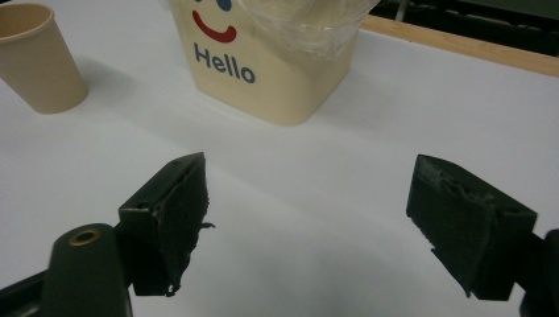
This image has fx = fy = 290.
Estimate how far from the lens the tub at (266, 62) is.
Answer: Around 23cm.
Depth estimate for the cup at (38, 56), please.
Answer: Roughly 25cm from the viewpoint.
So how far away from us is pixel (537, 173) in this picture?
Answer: 24cm.
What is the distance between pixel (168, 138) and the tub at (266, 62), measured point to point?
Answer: 12cm
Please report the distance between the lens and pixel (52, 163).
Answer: Somewhere near 25cm.
